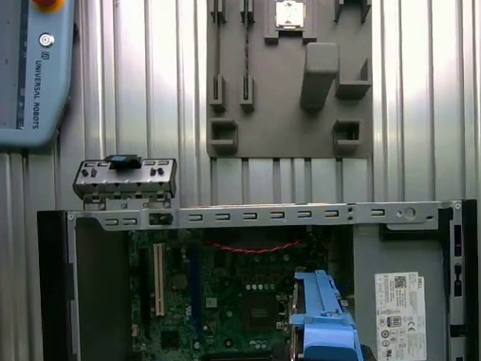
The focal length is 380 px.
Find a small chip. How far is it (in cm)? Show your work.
Position in the image: (290, 12)
Endpoints: (276, 14), (304, 14)
Apparent span = 304 − 276 = 28 px
True span ≈ 3.3 cm
Depth = focal length × true span ÷ apparent span = 380 × 3.3 ÷ 28 = 44.8 cm
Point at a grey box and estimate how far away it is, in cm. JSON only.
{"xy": [401, 305], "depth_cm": 32.0}
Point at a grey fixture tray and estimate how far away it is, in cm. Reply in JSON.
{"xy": [286, 67], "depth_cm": 46.3}
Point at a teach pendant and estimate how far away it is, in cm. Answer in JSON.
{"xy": [32, 67], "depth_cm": 43.1}
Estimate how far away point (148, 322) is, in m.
0.455
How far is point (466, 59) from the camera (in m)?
0.477
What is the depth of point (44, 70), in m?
0.431
